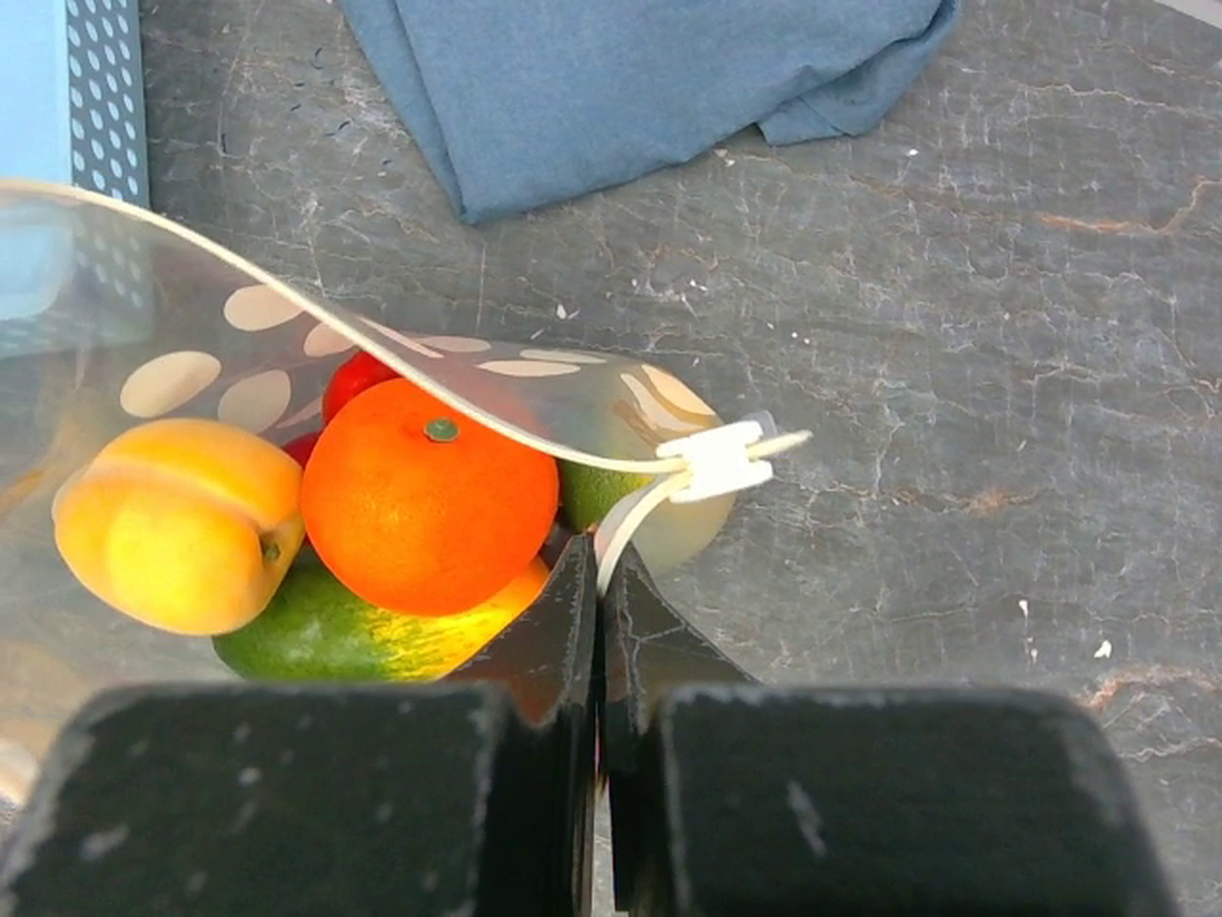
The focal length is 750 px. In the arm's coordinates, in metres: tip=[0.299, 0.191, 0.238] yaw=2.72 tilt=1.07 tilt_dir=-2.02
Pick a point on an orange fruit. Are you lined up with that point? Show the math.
Orange fruit: at (426, 507)
Spot straight below the gripper: (579, 575)
Error right in the picture ~ -0.045 m
Error up in the picture ~ 0.014 m
Picture right, in the arm's axes = (cos(yaw), sin(yaw)) = (cos(2.72), sin(2.72)) = (-0.912, 0.409)
Picture up, in the arm's axes = (-sin(yaw), cos(yaw)) = (-0.409, -0.912)
Move = error right * picture right + error up * picture up = -0.045 * (-0.912, 0.409) + 0.014 * (-0.409, -0.912) = (0.035, -0.031) m
Target = tip + move = (0.299, 0.191) + (0.035, -0.031) = (0.334, 0.160) m
Length of the move = sqrt(0.035**2 + (-0.031)**2) = 0.047 m
Lined up (within 0.02 m)? 0.047 >= 0.02, so no
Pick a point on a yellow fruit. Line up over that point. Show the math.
Yellow fruit: at (180, 530)
Spot straight below the gripper: (579, 575)
Error right in the picture ~ -0.109 m
Error up in the picture ~ 0.007 m
Picture right, in the arm's axes = (cos(yaw), sin(yaw)) = (cos(2.72), sin(2.72)) = (-0.912, 0.409)
Picture up, in the arm's axes = (-sin(yaw), cos(yaw)) = (-0.409, -0.912)
Move = error right * picture right + error up * picture up = -0.109 * (-0.912, 0.409) + 0.007 * (-0.409, -0.912) = (0.097, -0.051) m
Target = tip + move = (0.299, 0.191) + (0.097, -0.051) = (0.396, 0.140) m
Length of the move = sqrt(0.097**2 + (-0.051)**2) = 0.110 m
Lined up before moving (within 0.02 m)? 0.110 >= 0.02, so no
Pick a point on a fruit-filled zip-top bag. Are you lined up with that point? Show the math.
Fruit-filled zip-top bag: at (180, 444)
Spot straight below the gripper: (579, 575)
Error right in the picture ~ -0.115 m
Error up in the picture ~ 0.031 m
Picture right, in the arm's axes = (cos(yaw), sin(yaw)) = (cos(2.72), sin(2.72)) = (-0.912, 0.409)
Picture up, in the arm's axes = (-sin(yaw), cos(yaw)) = (-0.409, -0.912)
Move = error right * picture right + error up * picture up = -0.115 * (-0.912, 0.409) + 0.031 * (-0.409, -0.912) = (0.092, -0.075) m
Target = tip + move = (0.299, 0.191) + (0.092, -0.075) = (0.391, 0.116) m
Length of the move = sqrt(0.092**2 + (-0.075)**2) = 0.119 m
Lined up (within 0.02 m)? 0.119 >= 0.02, so no
